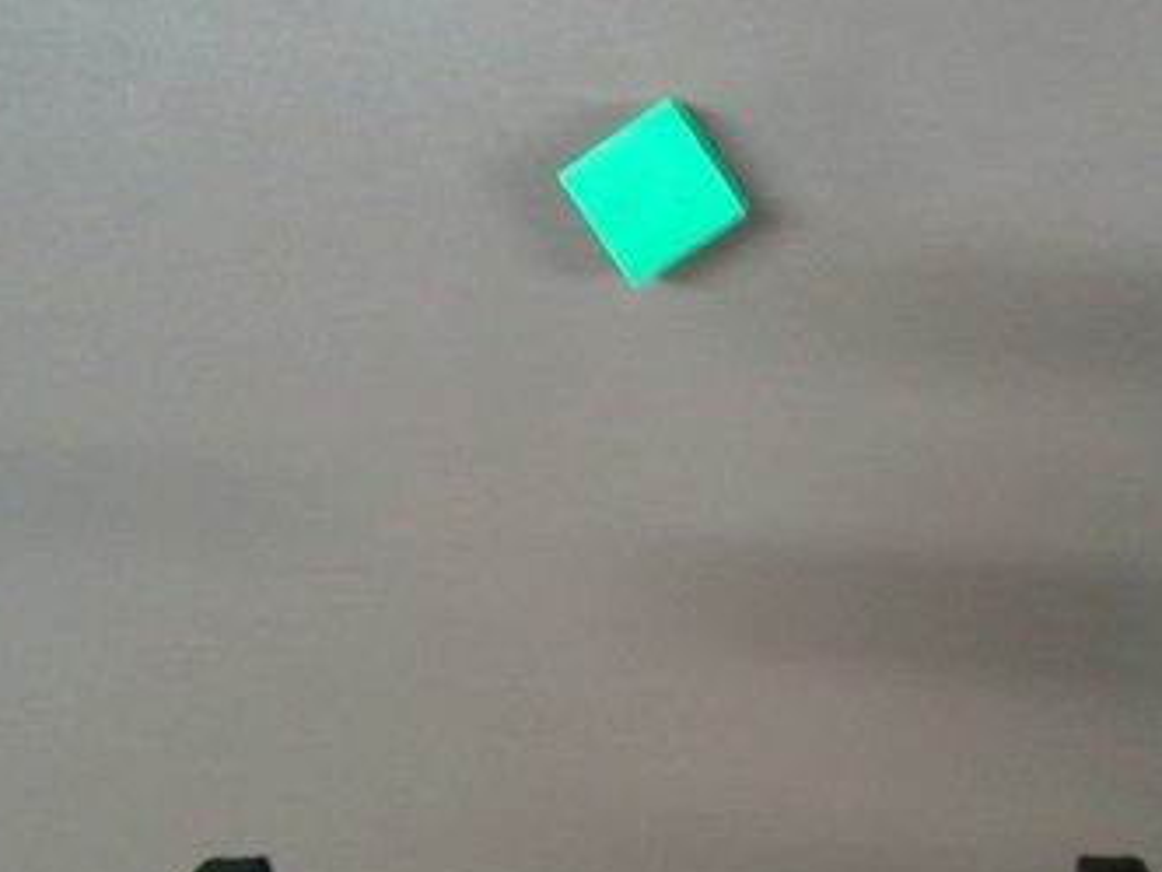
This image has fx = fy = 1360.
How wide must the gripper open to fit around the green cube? 3.5 cm
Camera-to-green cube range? 34.4 cm
